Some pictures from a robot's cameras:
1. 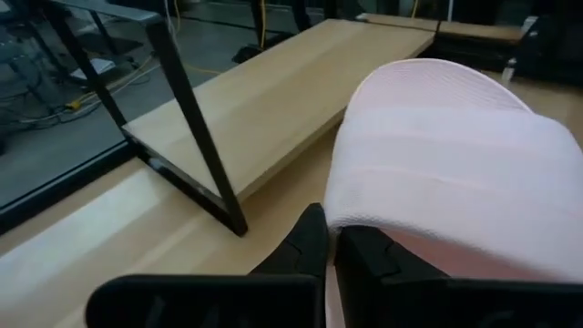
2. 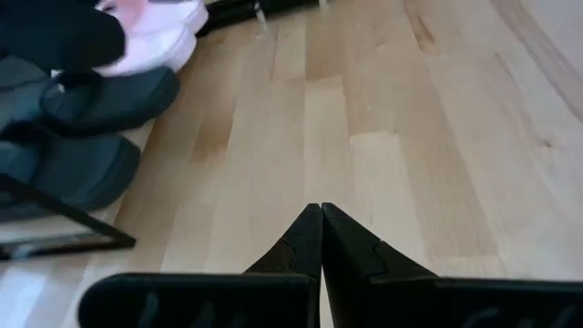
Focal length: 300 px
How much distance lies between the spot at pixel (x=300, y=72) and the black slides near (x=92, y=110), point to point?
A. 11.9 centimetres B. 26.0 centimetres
B
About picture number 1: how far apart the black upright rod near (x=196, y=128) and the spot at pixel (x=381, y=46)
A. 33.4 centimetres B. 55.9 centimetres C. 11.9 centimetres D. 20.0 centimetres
A
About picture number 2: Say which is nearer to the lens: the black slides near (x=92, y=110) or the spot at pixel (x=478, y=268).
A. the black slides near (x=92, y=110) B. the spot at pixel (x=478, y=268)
B
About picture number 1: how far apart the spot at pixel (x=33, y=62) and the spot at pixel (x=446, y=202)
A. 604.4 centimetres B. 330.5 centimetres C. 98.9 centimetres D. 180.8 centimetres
B
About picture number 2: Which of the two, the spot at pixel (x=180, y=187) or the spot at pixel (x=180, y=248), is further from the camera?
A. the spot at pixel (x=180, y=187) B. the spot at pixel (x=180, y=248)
A
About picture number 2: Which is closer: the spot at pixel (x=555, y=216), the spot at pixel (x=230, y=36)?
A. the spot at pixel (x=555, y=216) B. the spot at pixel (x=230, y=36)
A
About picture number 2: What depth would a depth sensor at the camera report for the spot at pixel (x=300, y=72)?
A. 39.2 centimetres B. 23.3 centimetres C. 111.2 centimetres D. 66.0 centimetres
A
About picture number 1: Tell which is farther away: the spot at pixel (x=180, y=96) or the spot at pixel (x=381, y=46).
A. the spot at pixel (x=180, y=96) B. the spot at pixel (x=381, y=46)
B
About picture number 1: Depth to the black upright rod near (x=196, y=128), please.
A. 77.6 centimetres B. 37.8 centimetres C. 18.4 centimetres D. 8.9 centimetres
C
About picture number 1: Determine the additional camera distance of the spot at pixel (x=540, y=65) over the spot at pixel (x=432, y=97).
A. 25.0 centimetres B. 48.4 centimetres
A
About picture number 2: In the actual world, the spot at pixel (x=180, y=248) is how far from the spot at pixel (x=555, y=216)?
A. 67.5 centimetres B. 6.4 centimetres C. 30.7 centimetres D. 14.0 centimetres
C
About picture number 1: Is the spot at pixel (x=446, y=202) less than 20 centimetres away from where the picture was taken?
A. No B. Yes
B
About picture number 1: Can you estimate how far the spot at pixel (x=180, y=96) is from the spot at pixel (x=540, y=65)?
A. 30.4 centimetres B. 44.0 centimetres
B
